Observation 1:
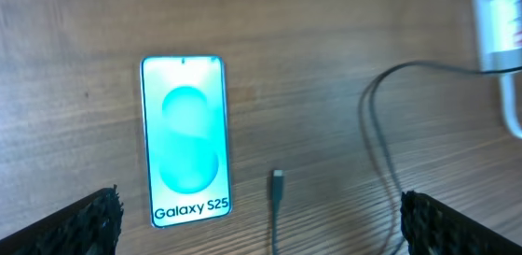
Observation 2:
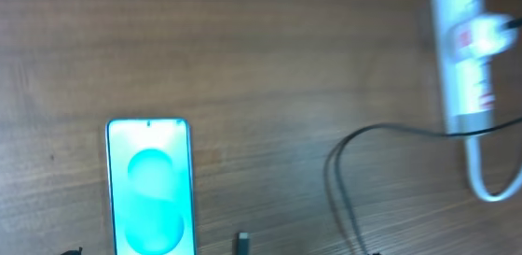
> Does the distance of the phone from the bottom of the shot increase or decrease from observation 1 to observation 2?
decrease
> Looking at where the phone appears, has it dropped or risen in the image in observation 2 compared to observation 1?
dropped
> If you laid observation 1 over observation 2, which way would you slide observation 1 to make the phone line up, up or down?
down
